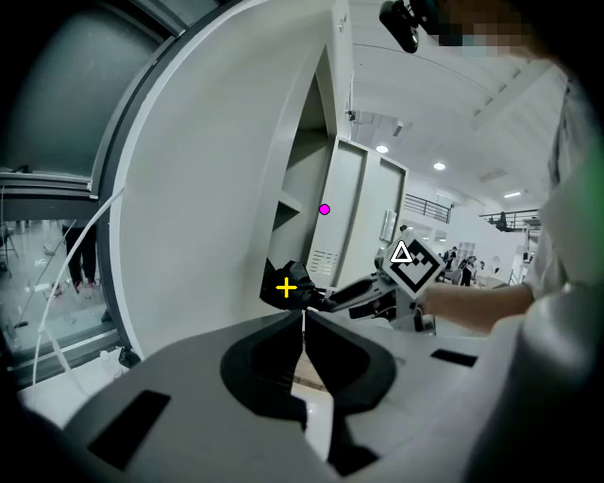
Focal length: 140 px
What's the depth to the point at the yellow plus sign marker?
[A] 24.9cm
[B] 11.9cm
[A] 24.9cm
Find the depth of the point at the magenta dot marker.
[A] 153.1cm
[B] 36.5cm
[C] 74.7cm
[B] 36.5cm
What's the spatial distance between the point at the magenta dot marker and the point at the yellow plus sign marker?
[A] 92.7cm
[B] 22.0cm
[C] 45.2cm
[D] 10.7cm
[B] 22.0cm
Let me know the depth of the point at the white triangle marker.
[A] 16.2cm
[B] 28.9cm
[A] 16.2cm
